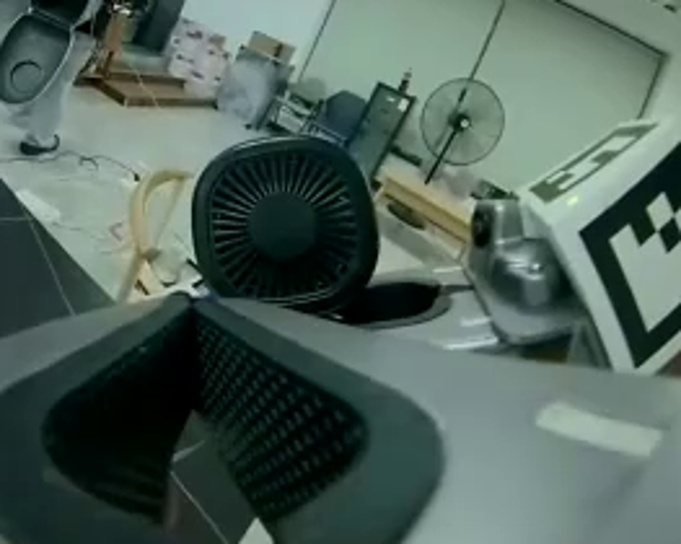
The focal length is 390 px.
### Of the two, the spot at column 104, row 123 and the spot at column 451, row 3, which is closest to the camera?
the spot at column 104, row 123

### Of the two, the spot at column 397, row 288 and the spot at column 539, row 110, which is closest to the camera?
the spot at column 397, row 288

### Of the two, the spot at column 190, row 86 and the spot at column 99, row 270, which is closest to the camera?
the spot at column 99, row 270

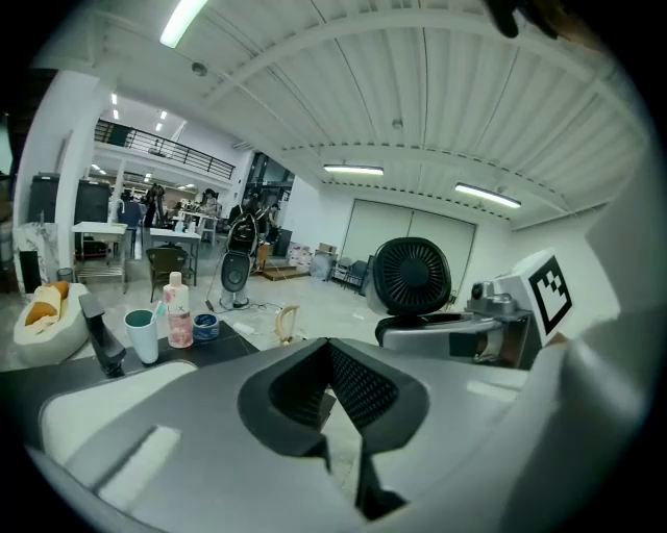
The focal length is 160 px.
### Of the two, the spot at column 242, row 311 and the spot at column 320, row 147, which is closest to the camera?
the spot at column 242, row 311

### Of the two, the spot at column 324, row 200 and the spot at column 420, row 351, which is closest to the camera?
the spot at column 420, row 351

